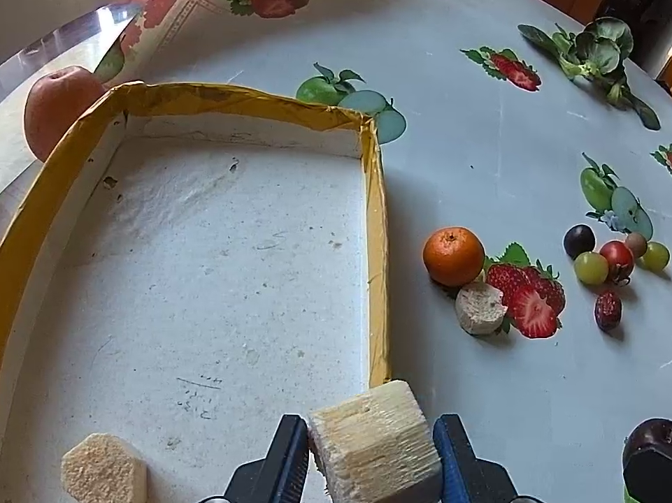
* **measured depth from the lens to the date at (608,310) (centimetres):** 25.7
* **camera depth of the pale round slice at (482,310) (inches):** 9.2
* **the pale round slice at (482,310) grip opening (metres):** 0.029
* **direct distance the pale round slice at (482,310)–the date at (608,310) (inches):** 3.9
